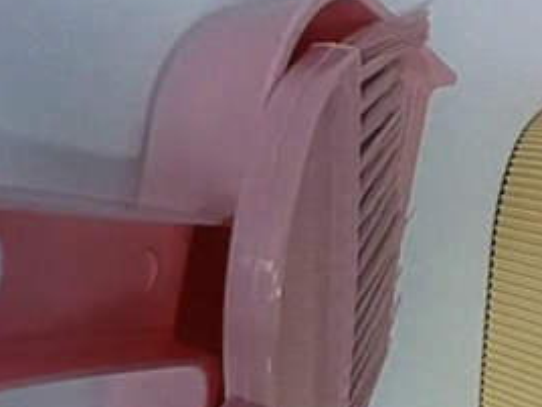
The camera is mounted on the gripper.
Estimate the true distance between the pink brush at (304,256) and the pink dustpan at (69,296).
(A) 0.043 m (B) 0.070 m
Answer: A
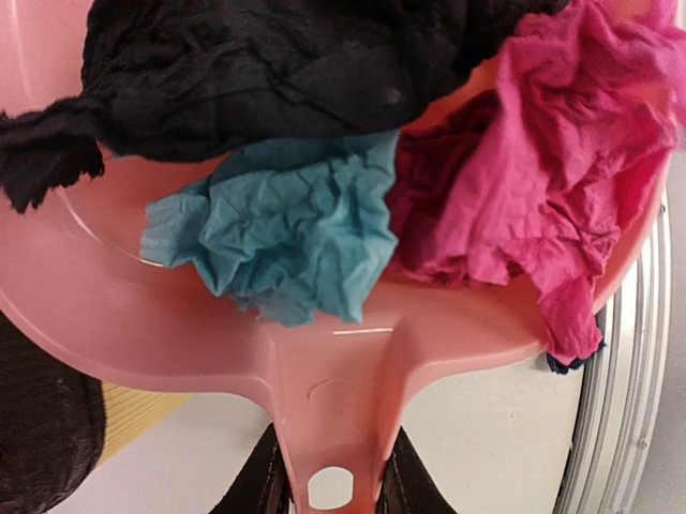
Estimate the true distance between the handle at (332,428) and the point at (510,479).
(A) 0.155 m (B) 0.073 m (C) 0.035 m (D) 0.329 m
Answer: D
